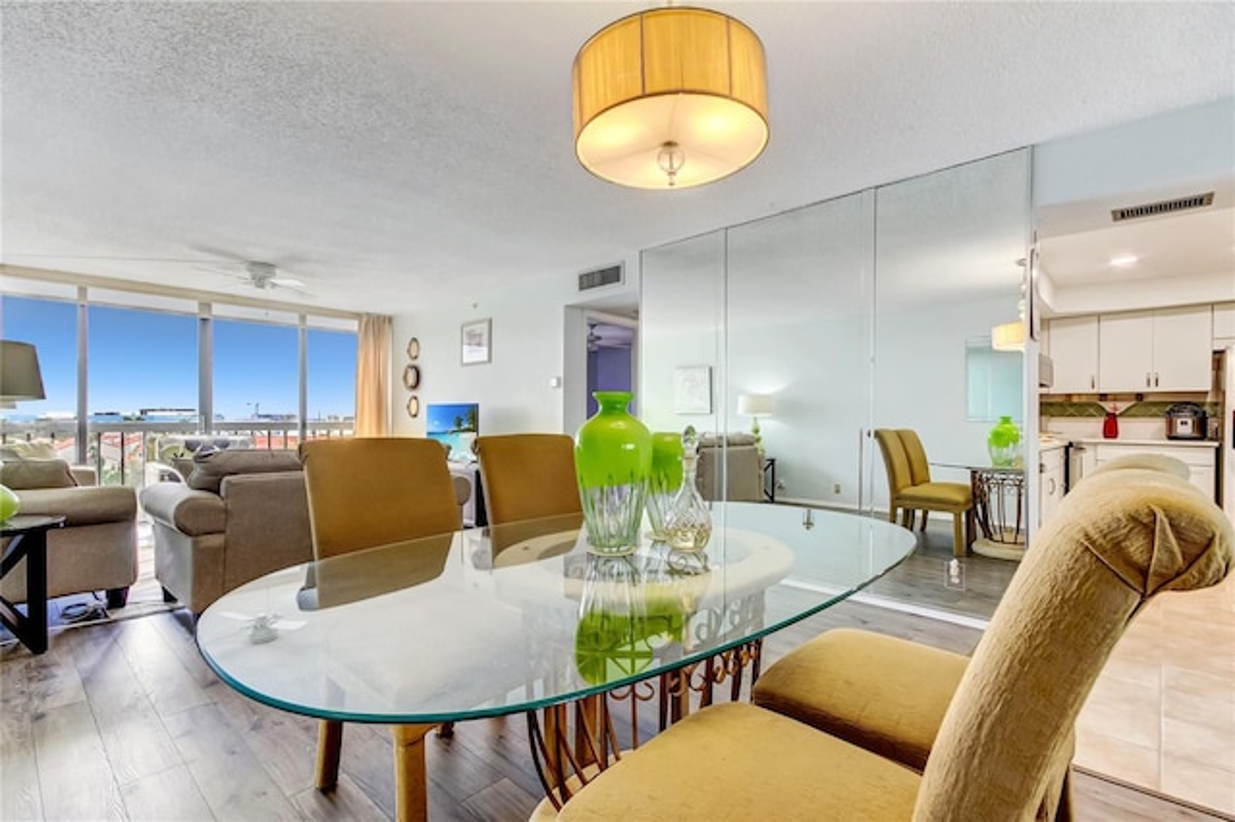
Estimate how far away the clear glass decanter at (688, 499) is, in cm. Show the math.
Opposite edges: (695, 431), (672, 552)
Actual span ≈ 35.0 cm
Apparent span = sqrt((695 - 672)^2 + (552 - 431)^2) = 123 px
Focal length ≈ 580 px
Distance from the camera = focal length * actual span / apparent span = 580 * 35.0 / 123 = 165.0 cm
